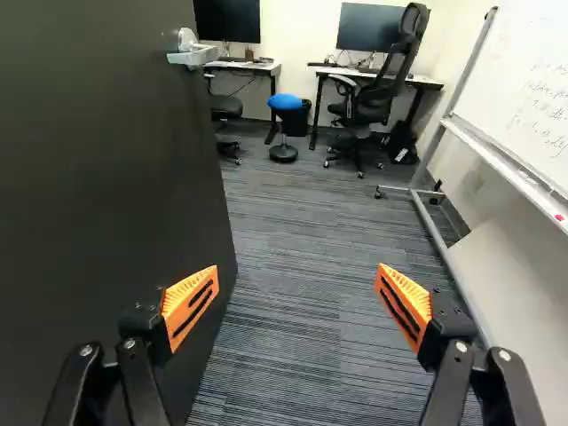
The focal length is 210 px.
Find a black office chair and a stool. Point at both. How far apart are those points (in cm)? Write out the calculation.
Black office chair: pixel (377, 99), depth ≈ 177.1 cm
Stool: pixel (284, 101), depth ≈ 182.8 cm
Difference in the image plane ≈ 79.1 cm
Depth difference = 182.8 - 177.1 = 5.7 cm
Total distance = sqrt(difference in the image plane^2 + depth difference^2) = sqrt(79.1^2 + 5.7^2) = 79.3 cm
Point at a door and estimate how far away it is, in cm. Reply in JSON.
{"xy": [98, 177], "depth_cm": 29.3}
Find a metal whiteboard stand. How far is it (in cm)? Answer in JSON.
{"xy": [410, 188], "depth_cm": 175.9}
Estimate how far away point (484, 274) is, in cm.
108.8
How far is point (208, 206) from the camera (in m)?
0.68
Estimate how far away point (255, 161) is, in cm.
222.9
